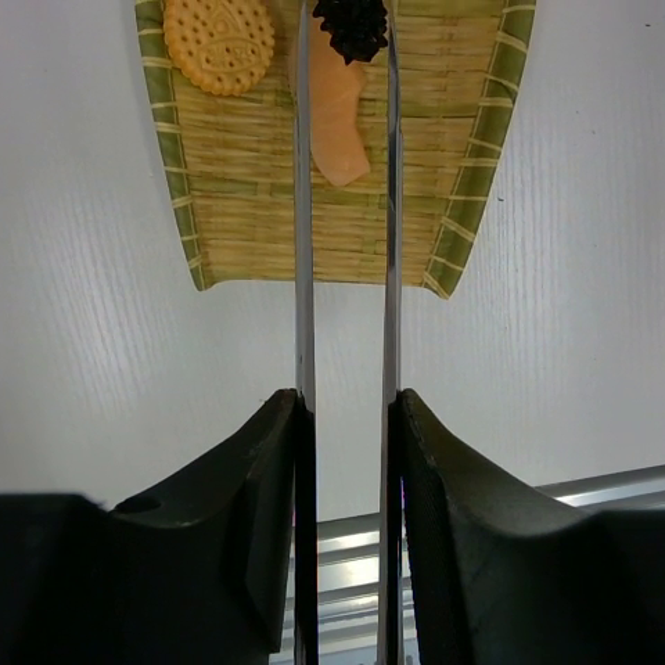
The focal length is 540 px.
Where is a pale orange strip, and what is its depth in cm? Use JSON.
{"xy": [337, 132], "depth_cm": 25.0}
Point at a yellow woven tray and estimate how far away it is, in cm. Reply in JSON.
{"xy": [173, 154], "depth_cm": 23.8}
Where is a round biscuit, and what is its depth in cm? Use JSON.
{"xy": [220, 42], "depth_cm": 23.0}
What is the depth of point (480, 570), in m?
0.062
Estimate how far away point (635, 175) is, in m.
0.285
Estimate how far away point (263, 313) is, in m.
0.295
